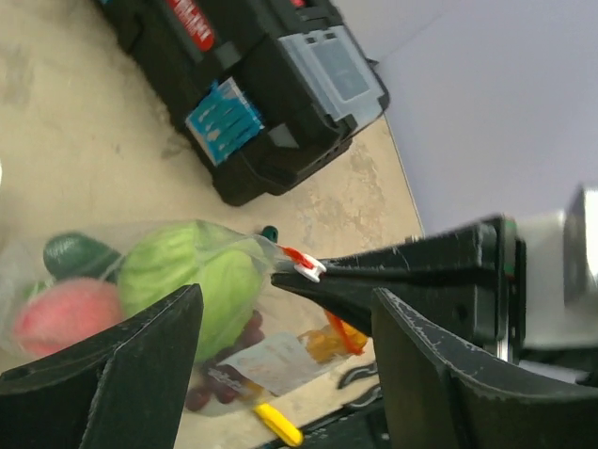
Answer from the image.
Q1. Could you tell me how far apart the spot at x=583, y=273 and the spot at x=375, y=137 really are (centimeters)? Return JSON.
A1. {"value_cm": 77.7}

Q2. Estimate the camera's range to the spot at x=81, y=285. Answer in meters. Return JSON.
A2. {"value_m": 0.278}

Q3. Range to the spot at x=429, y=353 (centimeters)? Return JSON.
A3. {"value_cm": 8.4}

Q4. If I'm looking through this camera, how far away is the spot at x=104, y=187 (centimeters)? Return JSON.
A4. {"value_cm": 45.8}

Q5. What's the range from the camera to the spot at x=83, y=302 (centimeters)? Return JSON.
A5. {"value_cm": 26.8}

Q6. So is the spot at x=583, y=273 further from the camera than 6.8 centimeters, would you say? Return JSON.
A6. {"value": true}

